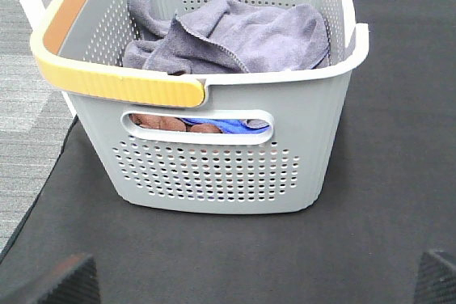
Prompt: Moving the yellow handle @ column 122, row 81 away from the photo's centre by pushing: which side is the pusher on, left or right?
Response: right

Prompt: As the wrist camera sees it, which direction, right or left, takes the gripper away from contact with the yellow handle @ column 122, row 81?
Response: right

